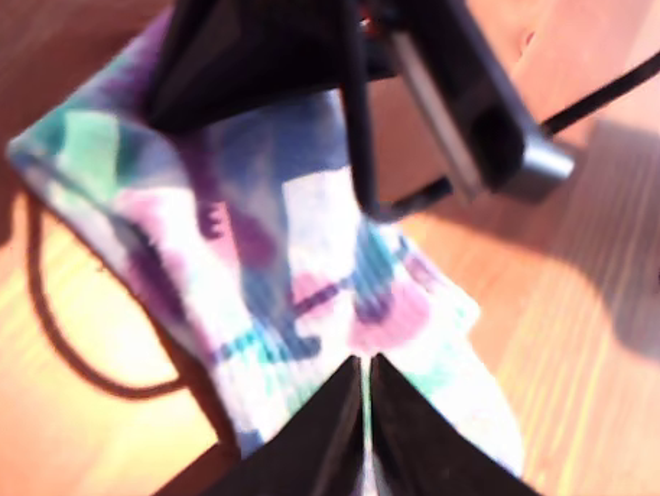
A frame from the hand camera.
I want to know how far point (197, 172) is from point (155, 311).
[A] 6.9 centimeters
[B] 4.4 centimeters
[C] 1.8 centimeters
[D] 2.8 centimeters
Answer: [B]
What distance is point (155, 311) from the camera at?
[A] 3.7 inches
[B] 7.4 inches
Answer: [B]
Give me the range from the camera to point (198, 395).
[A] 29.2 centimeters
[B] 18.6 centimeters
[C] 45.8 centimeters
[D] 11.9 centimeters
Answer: [B]
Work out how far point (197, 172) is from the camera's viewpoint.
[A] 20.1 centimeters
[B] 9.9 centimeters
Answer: [A]
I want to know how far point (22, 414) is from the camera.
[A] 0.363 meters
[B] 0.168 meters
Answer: [B]
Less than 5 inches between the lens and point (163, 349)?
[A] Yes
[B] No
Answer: [B]
